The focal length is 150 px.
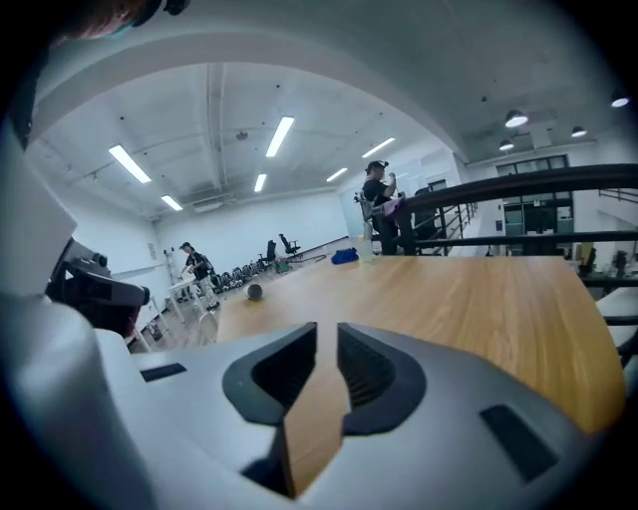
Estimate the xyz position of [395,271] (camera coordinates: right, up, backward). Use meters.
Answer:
(0.277, -0.087, -0.546)

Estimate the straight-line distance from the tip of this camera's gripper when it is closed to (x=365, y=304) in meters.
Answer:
0.334

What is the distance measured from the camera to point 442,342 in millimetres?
195

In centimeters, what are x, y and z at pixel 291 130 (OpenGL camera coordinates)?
(-82.7, 303.5, -323.0)

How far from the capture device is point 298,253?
6406 mm

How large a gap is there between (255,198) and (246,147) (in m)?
2.223

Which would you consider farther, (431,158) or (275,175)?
(275,175)

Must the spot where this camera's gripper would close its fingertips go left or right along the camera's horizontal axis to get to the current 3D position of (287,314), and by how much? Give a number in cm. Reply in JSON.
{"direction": "left", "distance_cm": 11.0}

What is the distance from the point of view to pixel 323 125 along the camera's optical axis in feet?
11.132

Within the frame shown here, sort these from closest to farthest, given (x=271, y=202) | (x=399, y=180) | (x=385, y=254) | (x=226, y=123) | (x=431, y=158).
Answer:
(x=385, y=254), (x=226, y=123), (x=431, y=158), (x=399, y=180), (x=271, y=202)

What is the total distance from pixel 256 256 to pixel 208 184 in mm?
3095

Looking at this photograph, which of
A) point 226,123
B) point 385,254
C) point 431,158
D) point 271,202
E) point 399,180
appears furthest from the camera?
point 271,202

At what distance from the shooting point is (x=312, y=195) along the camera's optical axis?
265.21 inches

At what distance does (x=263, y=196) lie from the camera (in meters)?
5.415

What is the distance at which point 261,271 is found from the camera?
17.311ft

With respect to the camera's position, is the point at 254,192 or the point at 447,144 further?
the point at 254,192

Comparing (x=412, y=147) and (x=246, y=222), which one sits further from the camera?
(x=246, y=222)

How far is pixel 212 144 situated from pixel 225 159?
3.470 feet

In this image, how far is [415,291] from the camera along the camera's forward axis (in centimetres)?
37.8

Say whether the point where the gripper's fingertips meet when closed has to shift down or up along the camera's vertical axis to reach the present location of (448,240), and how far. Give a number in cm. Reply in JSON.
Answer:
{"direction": "up", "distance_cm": 9.2}

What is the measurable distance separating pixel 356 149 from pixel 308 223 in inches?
145.10

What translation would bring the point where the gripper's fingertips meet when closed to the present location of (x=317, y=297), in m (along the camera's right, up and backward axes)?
(-0.015, -0.122, -0.419)

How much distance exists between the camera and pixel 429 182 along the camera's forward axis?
4.030 meters

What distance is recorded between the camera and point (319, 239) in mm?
6880

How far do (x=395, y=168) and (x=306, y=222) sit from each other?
13.809ft

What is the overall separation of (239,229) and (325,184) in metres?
4.232

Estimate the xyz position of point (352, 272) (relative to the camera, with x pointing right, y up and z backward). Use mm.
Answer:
(131, -108, -676)
